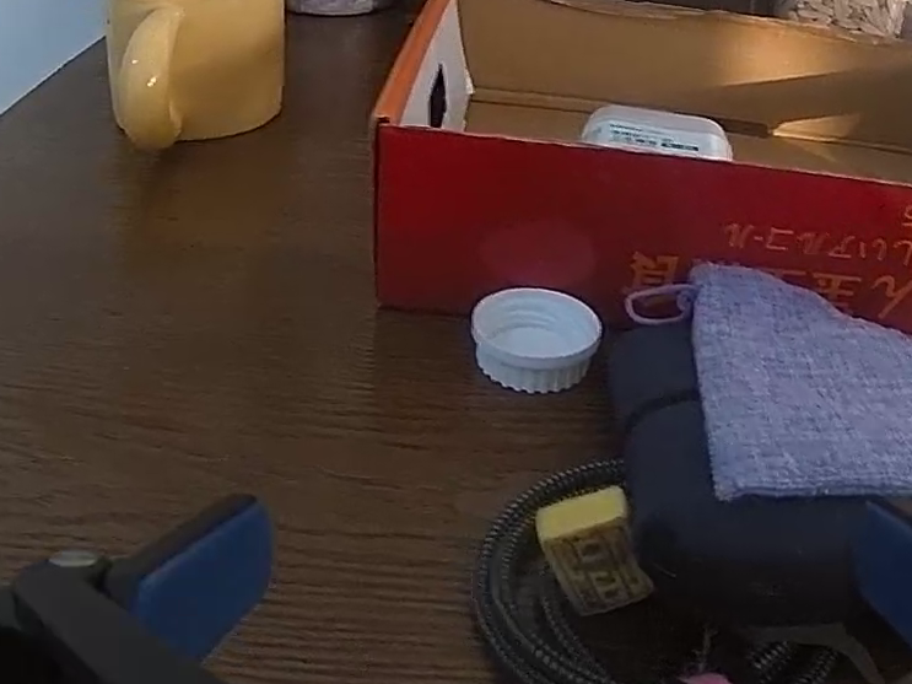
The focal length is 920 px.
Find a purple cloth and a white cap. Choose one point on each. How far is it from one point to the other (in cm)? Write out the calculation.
Purple cloth: at (867, 402), depth ≈ 21.8 cm
White cap: at (535, 334), depth ≈ 29.9 cm
Difference across the image ≈ 8.5 cm
Depth difference = 29.9 - 21.8 = 8.1 cm
Straight-line distance = √(difference across the image² + depth difference²) = √(8.5² + 8.1²) = 11.7 cm
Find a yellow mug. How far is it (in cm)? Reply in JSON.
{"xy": [197, 46], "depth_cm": 40.6}
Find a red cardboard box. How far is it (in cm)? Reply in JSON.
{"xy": [695, 243], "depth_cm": 30.9}
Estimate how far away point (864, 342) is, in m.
0.25
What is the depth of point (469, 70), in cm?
50.8
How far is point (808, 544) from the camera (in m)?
0.17
